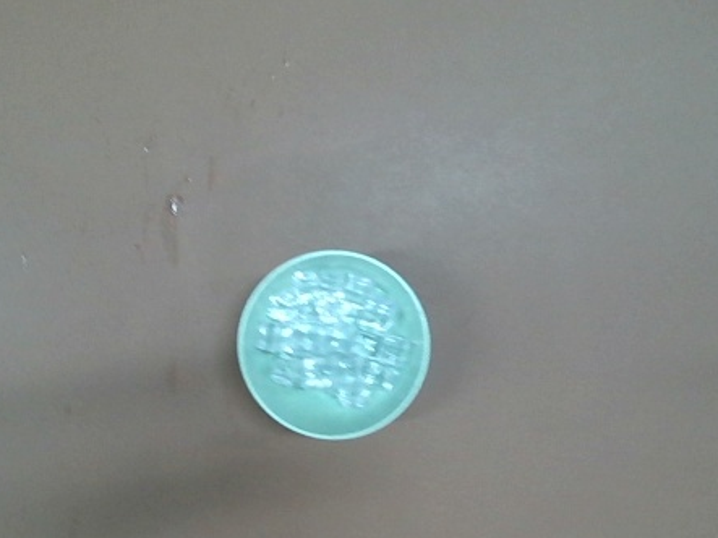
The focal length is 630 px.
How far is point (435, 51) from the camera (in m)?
0.462
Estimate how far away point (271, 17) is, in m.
0.455
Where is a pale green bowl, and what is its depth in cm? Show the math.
Location: (313, 414)
Edge pixels: (237, 344), (430, 344)
Apparent size = 430 − 237 = 193 px
Actual size ≈ 13.8 cm
Distance = focal length × actual size / apparent size = 630 × 13.8 / 193 = 45.0 cm
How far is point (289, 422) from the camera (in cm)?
46.1
